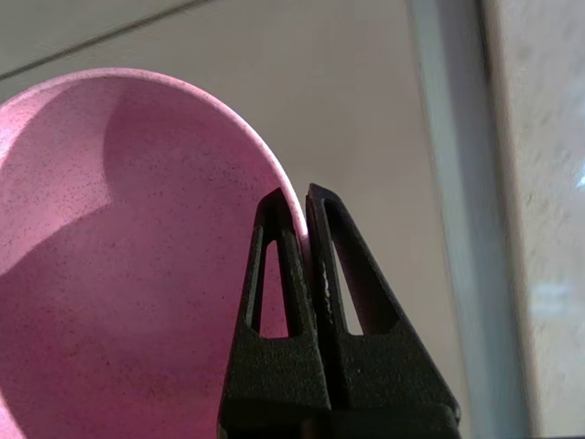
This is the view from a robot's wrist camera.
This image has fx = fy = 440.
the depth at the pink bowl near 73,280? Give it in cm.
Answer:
16.7
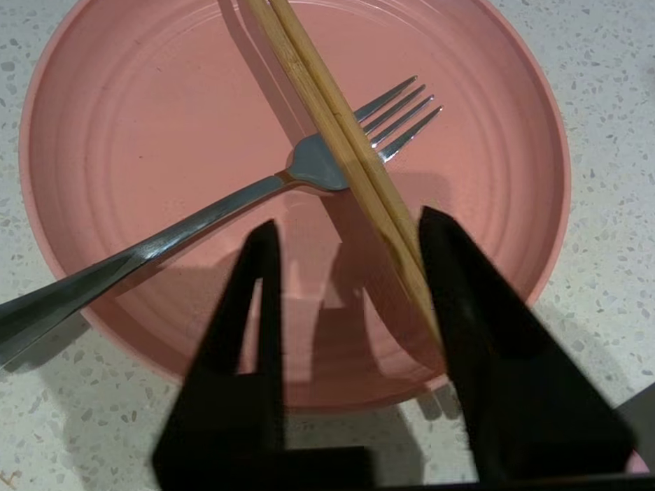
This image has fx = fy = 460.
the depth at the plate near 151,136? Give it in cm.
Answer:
17.8
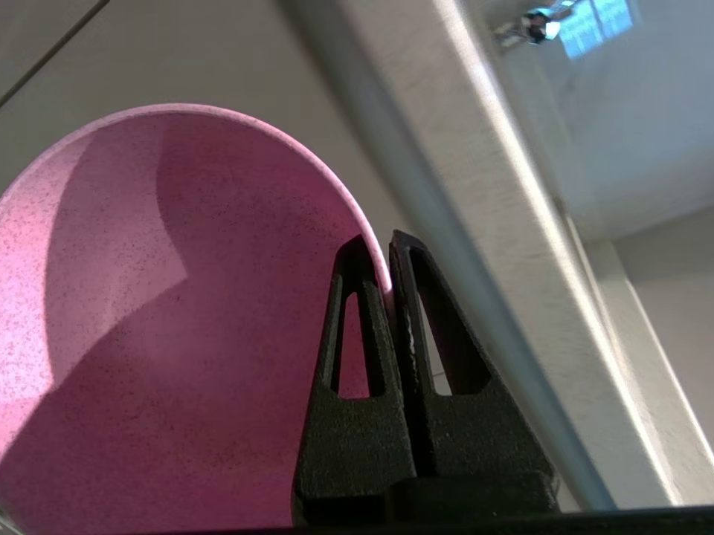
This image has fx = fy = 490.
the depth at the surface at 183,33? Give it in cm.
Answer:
27.7
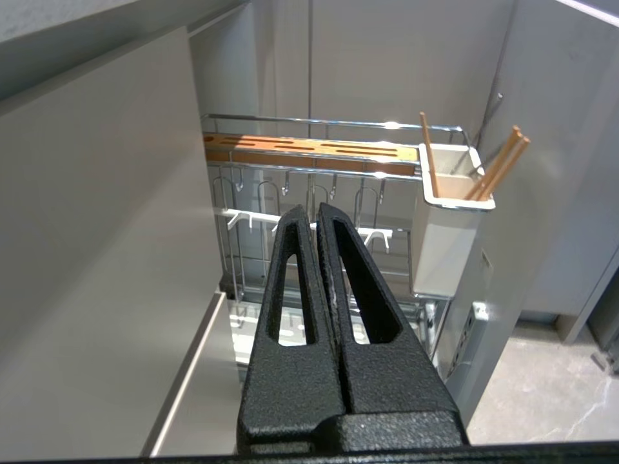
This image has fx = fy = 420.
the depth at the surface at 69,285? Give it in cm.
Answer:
25.8
